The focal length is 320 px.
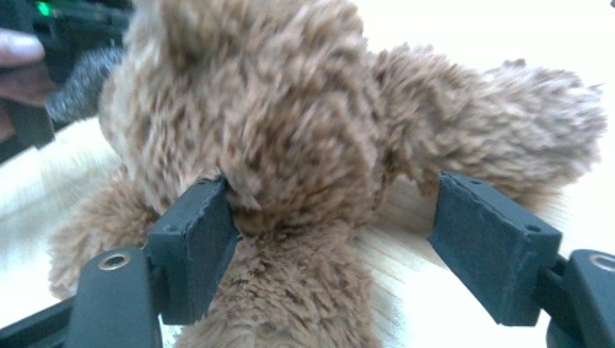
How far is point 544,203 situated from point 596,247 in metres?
0.03

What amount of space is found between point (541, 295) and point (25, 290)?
0.31m

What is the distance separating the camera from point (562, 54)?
243 millimetres

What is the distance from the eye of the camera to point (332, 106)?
101 millimetres

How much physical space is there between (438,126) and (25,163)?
52.5cm

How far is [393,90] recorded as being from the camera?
15.0cm

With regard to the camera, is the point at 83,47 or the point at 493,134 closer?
the point at 493,134

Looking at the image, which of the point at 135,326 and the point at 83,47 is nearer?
the point at 135,326

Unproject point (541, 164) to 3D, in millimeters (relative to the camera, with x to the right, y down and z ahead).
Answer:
(110, -4, 146)

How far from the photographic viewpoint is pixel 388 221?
0.579 feet

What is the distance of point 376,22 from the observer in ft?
1.34

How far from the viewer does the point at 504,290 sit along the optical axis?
0.239ft

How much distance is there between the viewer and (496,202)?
0.266ft

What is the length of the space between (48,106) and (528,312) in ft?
0.97

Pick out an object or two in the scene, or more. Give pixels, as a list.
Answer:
- teddy bear (290,131)

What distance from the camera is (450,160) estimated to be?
5.90 inches

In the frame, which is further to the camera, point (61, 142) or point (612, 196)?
point (61, 142)

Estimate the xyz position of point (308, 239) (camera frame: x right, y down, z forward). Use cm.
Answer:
(0.1, 2.5, 12.1)
